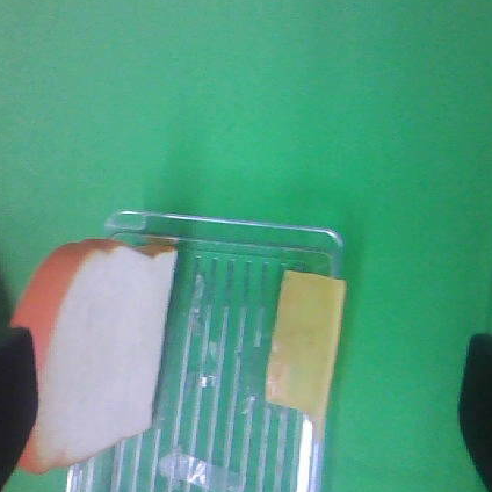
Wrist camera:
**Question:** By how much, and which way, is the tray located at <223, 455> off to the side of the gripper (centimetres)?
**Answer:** left by 1.5

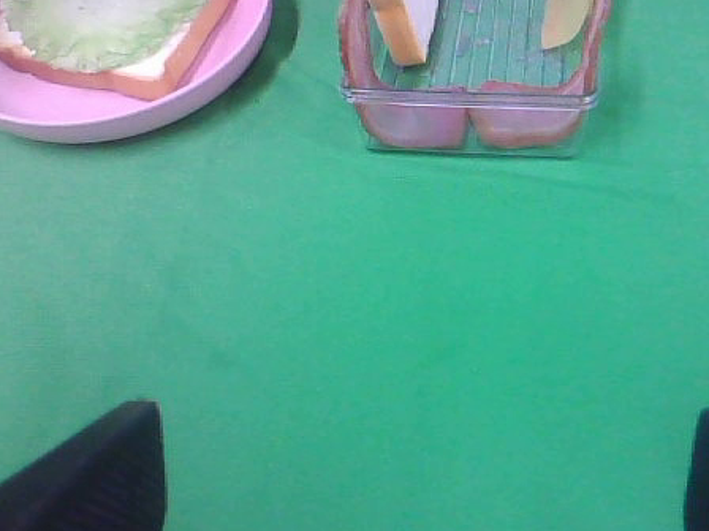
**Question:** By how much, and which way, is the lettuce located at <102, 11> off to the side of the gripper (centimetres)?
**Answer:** left by 18.9

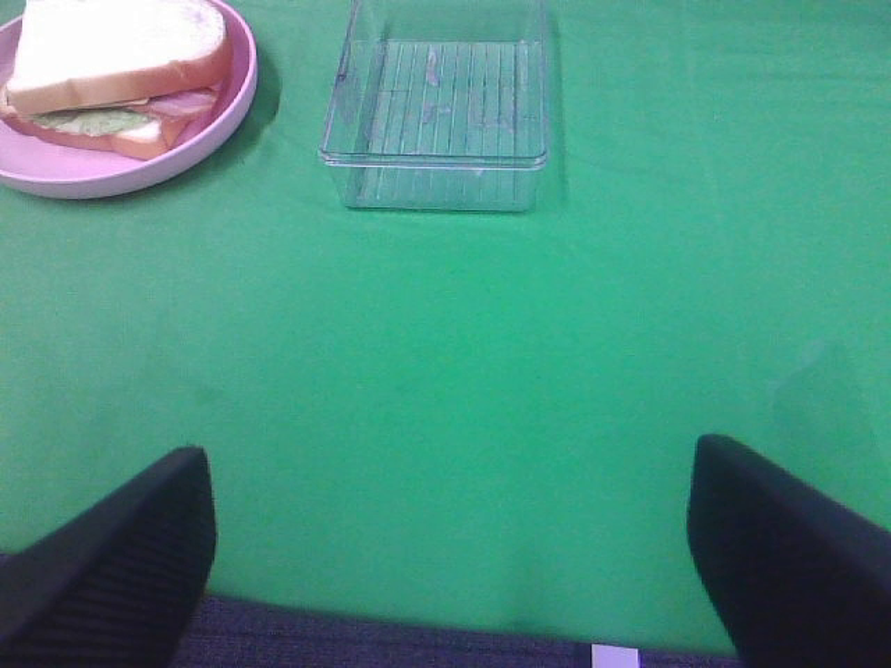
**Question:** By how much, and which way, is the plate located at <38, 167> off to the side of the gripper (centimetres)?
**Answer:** left by 25.4

